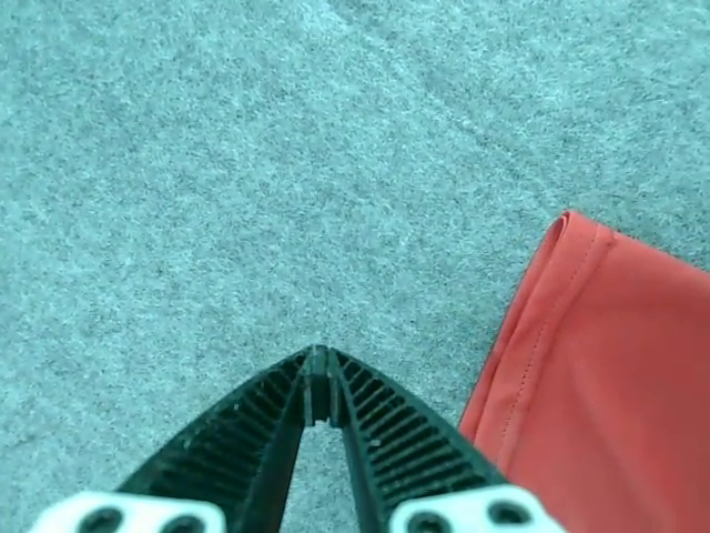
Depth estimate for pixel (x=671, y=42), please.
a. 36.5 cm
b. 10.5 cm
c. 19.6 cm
c
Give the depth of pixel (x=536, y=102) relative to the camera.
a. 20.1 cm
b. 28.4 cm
a
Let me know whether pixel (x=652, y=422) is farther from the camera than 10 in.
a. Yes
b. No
b
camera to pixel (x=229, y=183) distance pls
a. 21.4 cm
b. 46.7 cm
a
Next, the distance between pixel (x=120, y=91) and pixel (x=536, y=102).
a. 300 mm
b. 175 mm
b
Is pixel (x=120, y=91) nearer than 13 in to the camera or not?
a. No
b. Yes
b
